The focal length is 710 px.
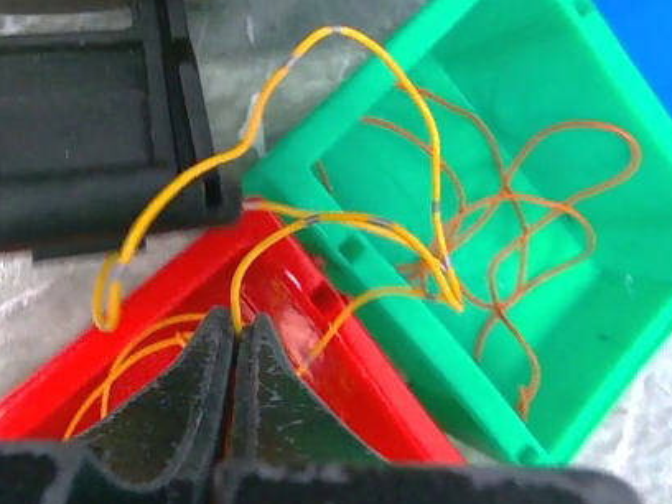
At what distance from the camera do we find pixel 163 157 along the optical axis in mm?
124

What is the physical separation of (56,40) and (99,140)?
0.064ft

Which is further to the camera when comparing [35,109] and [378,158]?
[378,158]

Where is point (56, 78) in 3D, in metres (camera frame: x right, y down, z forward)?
(-0.050, -0.031, 0.123)

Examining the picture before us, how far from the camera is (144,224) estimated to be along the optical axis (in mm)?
111

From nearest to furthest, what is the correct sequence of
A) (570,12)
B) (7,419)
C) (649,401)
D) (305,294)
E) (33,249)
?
(33,249)
(7,419)
(305,294)
(570,12)
(649,401)

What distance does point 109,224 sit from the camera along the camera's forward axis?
0.362 ft

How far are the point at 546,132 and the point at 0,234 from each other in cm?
21.4

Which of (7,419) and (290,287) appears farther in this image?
(290,287)

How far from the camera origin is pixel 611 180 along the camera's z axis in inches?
10.51

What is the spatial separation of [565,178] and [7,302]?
219 millimetres

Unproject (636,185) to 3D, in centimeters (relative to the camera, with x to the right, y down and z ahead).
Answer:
(11.0, -2.5, 27.1)

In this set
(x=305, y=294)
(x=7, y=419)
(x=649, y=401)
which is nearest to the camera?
(x=7, y=419)

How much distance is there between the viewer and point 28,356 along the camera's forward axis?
24.1 centimetres

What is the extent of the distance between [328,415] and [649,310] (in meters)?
0.242

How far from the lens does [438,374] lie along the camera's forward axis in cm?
21.6

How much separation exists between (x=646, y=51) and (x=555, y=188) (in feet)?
0.205

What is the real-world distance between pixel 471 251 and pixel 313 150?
12.9 centimetres

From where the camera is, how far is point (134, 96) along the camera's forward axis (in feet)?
0.415

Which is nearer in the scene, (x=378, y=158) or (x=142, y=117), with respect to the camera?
(x=142, y=117)

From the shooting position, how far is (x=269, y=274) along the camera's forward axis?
203 mm

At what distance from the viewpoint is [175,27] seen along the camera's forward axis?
129 millimetres

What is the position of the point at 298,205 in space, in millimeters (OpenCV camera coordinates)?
(-11, -13, 195)
